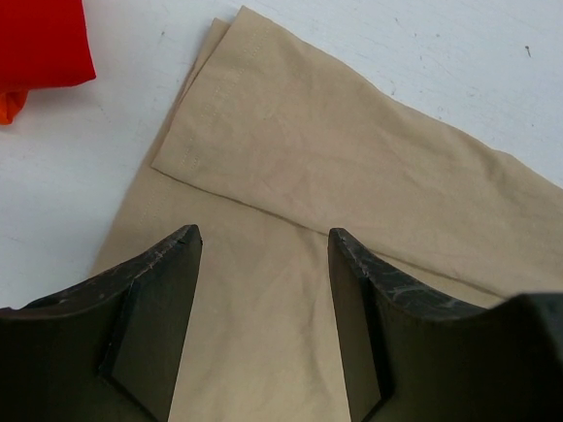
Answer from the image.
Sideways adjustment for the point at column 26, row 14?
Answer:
11.6 cm left
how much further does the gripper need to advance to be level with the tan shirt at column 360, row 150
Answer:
11.5 cm
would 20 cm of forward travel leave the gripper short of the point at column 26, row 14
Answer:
Nope
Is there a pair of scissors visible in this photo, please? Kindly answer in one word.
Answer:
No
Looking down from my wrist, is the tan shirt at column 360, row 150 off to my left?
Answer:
Nope
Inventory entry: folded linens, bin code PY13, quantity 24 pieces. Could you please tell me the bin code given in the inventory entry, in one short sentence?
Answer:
The bin code is PY13.
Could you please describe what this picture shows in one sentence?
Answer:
A tan cloth, partly folded over, lies on a white surface beneath two black gripper fingers, with some red and orange material at the upper left.
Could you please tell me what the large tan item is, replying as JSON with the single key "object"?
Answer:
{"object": "cloth"}
